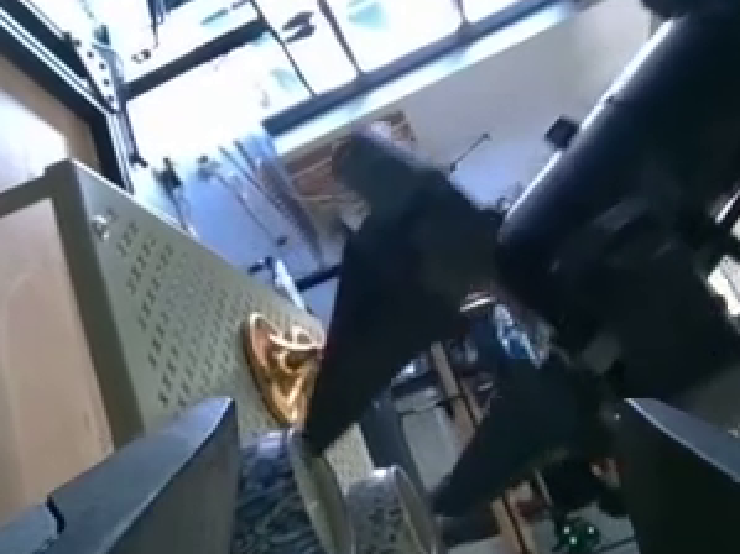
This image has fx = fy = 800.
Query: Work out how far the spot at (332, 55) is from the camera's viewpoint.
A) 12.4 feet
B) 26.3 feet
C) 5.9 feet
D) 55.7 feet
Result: A
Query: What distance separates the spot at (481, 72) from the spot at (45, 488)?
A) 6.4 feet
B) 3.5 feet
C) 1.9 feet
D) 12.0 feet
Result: D
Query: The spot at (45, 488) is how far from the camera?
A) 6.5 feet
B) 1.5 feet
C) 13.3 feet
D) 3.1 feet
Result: B
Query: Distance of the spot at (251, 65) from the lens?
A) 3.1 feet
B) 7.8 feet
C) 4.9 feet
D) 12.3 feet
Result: D
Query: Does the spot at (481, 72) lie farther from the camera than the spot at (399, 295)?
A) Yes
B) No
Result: A
